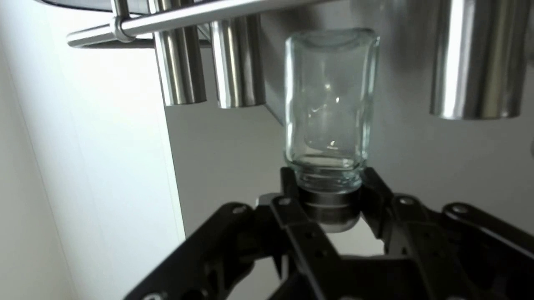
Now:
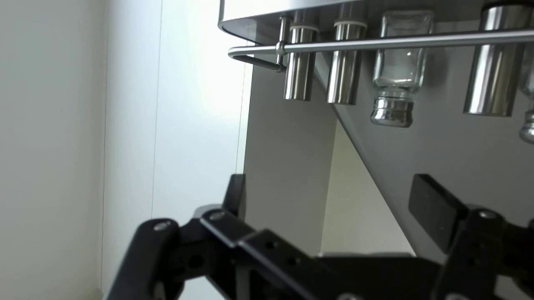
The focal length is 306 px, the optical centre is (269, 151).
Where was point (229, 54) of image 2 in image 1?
[71, 44]
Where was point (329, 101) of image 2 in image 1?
[223, 106]
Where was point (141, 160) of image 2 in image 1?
[73, 169]
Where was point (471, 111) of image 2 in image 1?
[445, 113]
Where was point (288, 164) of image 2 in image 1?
[237, 152]
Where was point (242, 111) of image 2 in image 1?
[157, 104]
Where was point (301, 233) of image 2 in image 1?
hidden
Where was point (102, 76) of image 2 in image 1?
[6, 73]
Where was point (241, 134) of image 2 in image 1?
[163, 133]
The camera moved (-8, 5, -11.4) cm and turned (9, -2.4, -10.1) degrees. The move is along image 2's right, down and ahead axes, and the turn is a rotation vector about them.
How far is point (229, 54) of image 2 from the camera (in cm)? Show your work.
Match in image 1: (71, 44)
Lens distortion: small
Without the rotation = (71, 44) rotated by (-9, 2.4, 10.1) degrees = (114, 68)
Disparity in x = 114 − 229 = -115 px
Pixels from centre = 114 − 269 = -155 px
Depth = (focal length × move right − pixels from centre × move ahead) / disparity = (306 × (-8) − (-155) × (-11.4)) / (-115) = (-2448 − 1767) / (-115) = -4215 / (-115) = 36.7 cm
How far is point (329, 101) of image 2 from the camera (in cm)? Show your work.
Match in image 1: (223, 106)
Lens distortion: small
Without the rotation = (223, 106) rotated by (-9, 2.4, 10.1) degrees = (241, 148)
Disparity in x = 241 − 329 = -88 px
Pixels from centre = 241 − 269 = -28 px
Depth = (focal length × move right − pixels from centre × move ahead) / disparity = (306 × (-8) − (-28) × (-11.4)) / (-88) = (-2448 − 319.2) / (-88) = -2767.2 / (-88) = 31.4 cm
